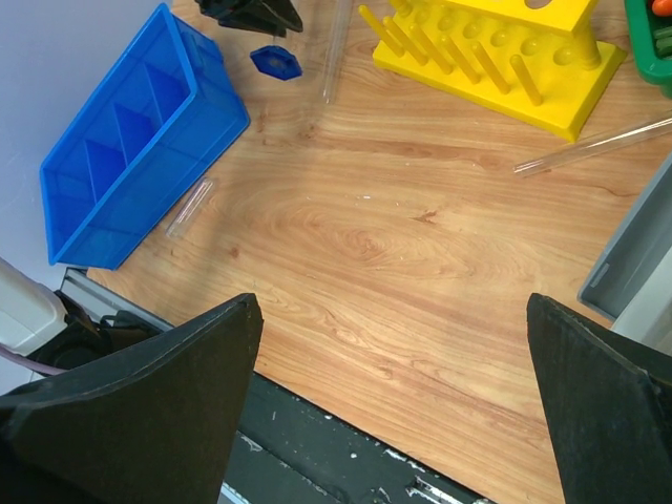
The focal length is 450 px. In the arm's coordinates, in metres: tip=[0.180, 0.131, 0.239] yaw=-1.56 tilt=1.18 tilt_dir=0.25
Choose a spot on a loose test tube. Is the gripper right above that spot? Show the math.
Loose test tube: at (621, 137)
Where the gripper would land: (543, 334)
Offset right in the picture ≈ 0.071 m
Offset up in the picture ≈ 0.144 m
Picture right, in the arm's axes = (cos(yaw), sin(yaw)) = (cos(-1.56), sin(-1.56)) = (0.011, -1.000)
Picture up, in the arm's axes = (-sin(yaw), cos(yaw)) = (1.000, 0.011)
Move = offset right × picture right + offset up × picture up = 0.071 × (0.011, -1.000) + 0.144 × (1.000, 0.011) = (0.145, -0.069) m
Target = tip + move = (0.180, 0.131) + (0.145, -0.069) = (0.325, 0.062) m
Distance to move = √(0.145² + (-0.069)²) = 0.161 m
Lined up (within 0.02 m)? 0.161 ≥ 0.02, so no
